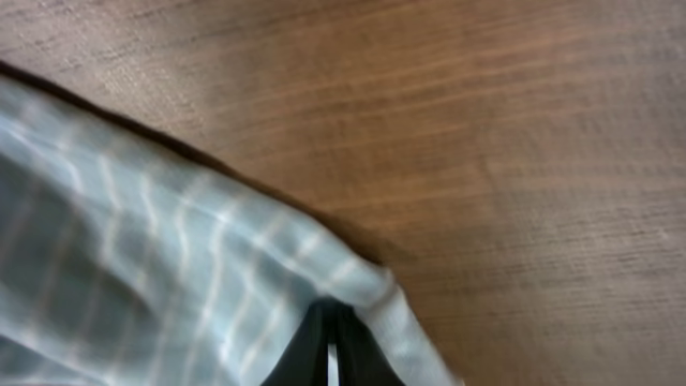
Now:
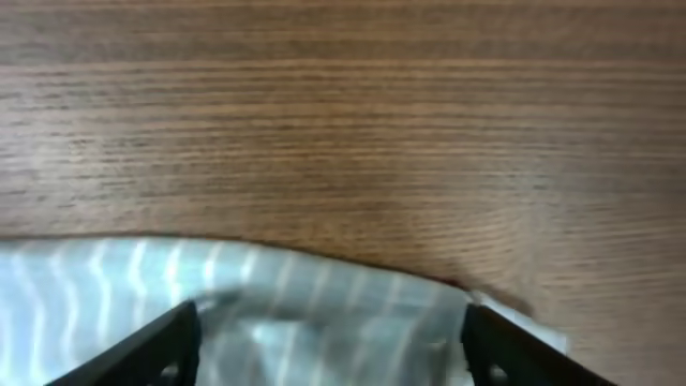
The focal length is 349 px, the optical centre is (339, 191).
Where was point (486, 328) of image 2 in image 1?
on the gripper
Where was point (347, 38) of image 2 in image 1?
out of view
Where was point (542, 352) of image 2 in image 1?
on the gripper
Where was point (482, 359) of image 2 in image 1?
on the gripper
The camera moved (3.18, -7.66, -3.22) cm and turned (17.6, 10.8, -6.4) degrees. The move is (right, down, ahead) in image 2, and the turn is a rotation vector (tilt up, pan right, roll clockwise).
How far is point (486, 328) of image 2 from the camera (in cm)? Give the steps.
In image 1: it moves with the camera, so can't triangulate
Estimated depth ≈ 8.2 cm
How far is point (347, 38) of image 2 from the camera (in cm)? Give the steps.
In image 1: out of view, so can't triangulate
Estimated depth ≈ 10.0 cm
